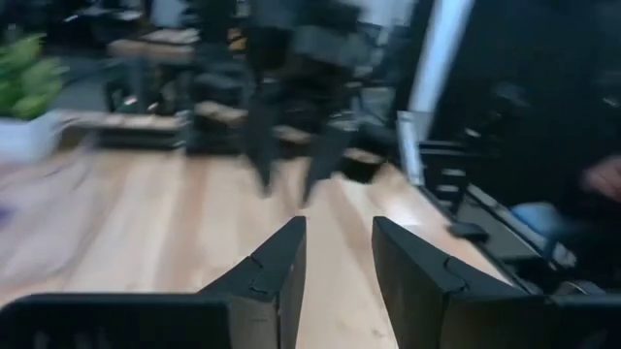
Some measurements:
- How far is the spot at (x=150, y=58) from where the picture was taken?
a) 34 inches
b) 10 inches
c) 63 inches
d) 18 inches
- c
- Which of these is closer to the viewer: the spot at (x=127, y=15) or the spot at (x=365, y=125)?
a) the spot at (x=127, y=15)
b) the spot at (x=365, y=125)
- b
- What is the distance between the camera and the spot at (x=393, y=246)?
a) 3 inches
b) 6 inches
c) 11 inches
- a
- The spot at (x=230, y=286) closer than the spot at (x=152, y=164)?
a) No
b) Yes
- b
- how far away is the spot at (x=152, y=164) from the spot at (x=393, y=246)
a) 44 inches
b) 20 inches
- b
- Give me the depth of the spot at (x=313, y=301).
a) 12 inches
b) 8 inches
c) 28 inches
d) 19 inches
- a
